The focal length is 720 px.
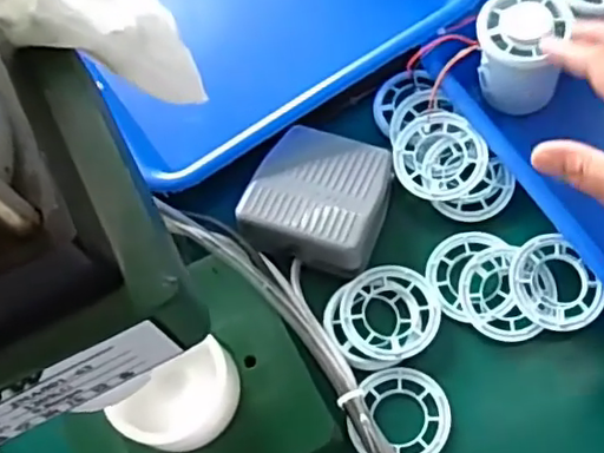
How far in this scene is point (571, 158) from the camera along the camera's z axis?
13.93 inches

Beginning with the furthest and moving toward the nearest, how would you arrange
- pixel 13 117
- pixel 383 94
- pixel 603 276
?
pixel 383 94
pixel 603 276
pixel 13 117

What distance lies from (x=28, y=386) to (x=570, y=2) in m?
0.379

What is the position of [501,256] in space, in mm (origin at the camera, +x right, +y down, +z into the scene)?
(121, 18, 421)

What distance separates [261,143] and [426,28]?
0.125 meters

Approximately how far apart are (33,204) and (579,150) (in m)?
0.276

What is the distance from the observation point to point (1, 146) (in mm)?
166

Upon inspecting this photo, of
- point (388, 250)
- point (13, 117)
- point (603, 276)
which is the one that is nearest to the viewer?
point (13, 117)

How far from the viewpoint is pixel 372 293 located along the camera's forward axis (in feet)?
1.380

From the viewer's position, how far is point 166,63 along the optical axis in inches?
9.75

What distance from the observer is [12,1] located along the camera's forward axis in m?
0.207

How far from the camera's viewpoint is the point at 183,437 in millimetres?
348

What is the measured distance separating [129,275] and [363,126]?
1.042ft

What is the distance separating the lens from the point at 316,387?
1.198ft

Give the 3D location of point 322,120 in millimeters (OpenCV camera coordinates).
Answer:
(16, -67, 483)

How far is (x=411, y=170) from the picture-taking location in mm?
447

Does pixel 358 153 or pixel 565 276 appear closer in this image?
pixel 565 276

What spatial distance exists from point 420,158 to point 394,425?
166 mm

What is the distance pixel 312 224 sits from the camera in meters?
0.422

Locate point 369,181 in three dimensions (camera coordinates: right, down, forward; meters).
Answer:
(0.042, -0.026, 0.434)

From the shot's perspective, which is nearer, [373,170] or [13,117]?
[13,117]

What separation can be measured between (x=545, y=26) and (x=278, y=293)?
0.729ft
